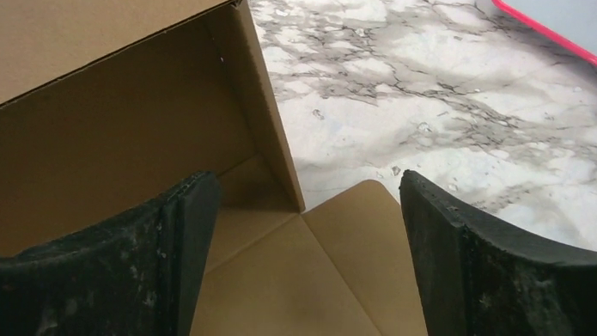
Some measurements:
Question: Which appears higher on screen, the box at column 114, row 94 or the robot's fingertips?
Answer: The box at column 114, row 94

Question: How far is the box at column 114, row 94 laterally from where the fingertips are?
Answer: 95mm to the left

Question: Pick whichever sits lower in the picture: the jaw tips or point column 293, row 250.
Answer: Point column 293, row 250

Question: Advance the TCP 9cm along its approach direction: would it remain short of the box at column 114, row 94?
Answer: No

